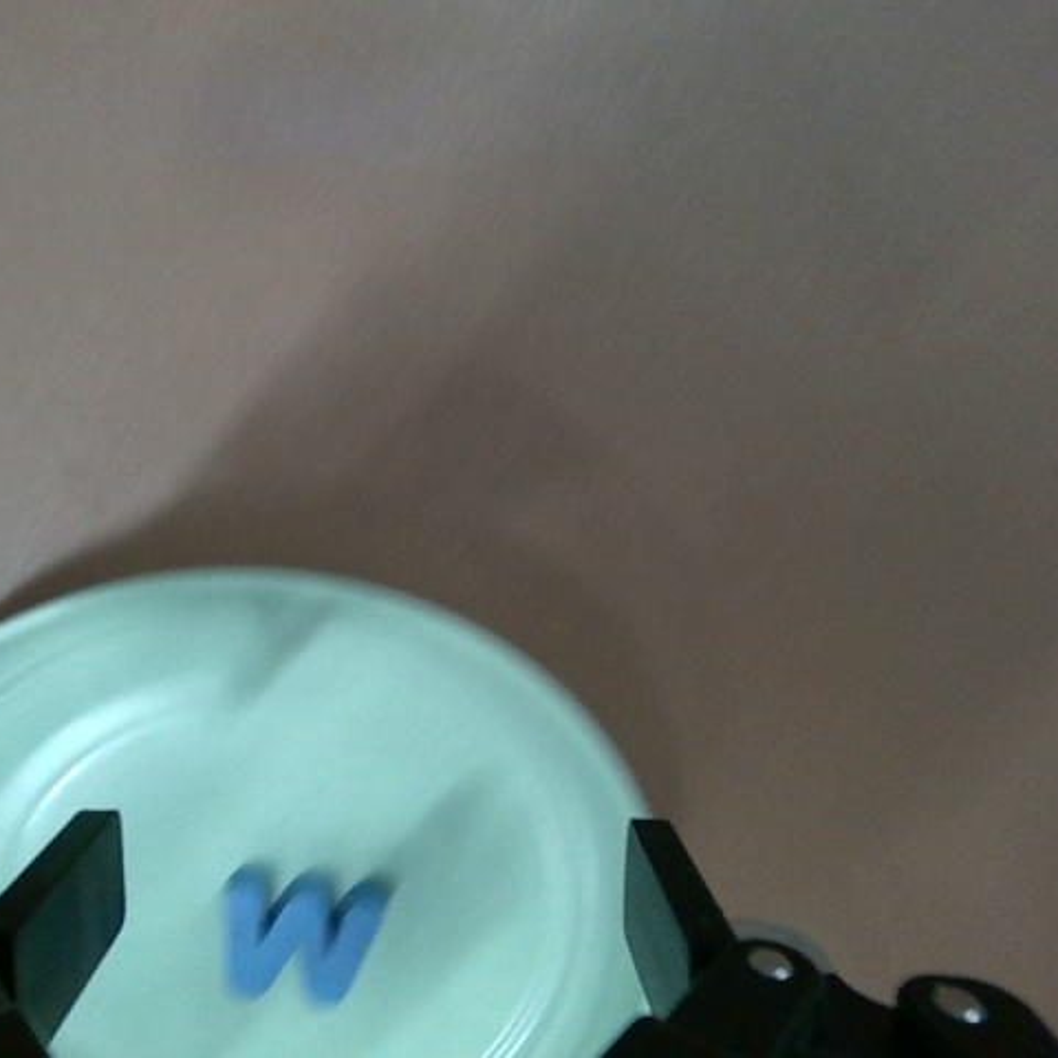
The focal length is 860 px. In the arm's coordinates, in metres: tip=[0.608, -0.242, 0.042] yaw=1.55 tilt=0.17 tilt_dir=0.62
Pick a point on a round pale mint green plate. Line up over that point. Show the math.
Round pale mint green plate: at (294, 726)
Going straight down, the gripper lands at: (368, 755)
Gap right in the image ≈ -0.017 m
Gap up in the image ≈ 0.009 m
Image right, in the arm's axes = (cos(yaw), sin(yaw)) = (cos(1.55), sin(1.55)) = (0.021, 1.000)
Image up, in the arm's axes = (-sin(yaw), cos(yaw)) = (-1.000, 0.021)
Move = gap right × image right + gap up × image up = -0.017 × (0.021, 1.000) + 0.009 × (-1.000, 0.021) = (-0.009, -0.017) m
New position = tip + move = (0.608, -0.242) + (-0.009, -0.017) = (0.599, -0.259) m
Length of the move = √((-0.009)² + (-0.017)²) = 0.019 m
Lined up before the move (within 0.02 m)? 0.019 < 0.02, so yes
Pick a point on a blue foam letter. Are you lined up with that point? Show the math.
Blue foam letter: at (331, 937)
Going straight down, the gripper lands at: (368, 755)
Gap right in the image ≈ -0.011 m
Gap up in the image ≈ -0.046 m
Image right, in the arm's axes = (cos(yaw), sin(yaw)) = (cos(1.55), sin(1.55)) = (0.021, 1.000)
Image up, in the arm's axes = (-sin(yaw), cos(yaw)) = (-1.000, 0.021)
Move = gap right × image right + gap up × image up = -0.011 × (0.021, 1.000) + (-0.046) × (-1.000, 0.021) = (0.046, -0.012) m
New position = tip + move = (0.608, -0.242) + (0.046, -0.012) = (0.654, -0.254) m
Length of the move = √(0.046² + (-0.012)²) = 0.048 m
Lined up (within 0.02 m)? 0.048 ≥ 0.02, so no
